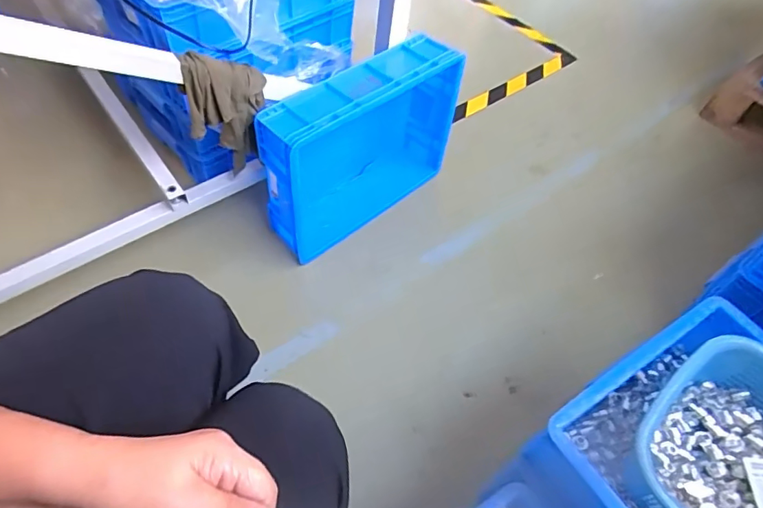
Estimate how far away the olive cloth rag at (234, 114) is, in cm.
80.6
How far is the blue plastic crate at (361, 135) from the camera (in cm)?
95.5
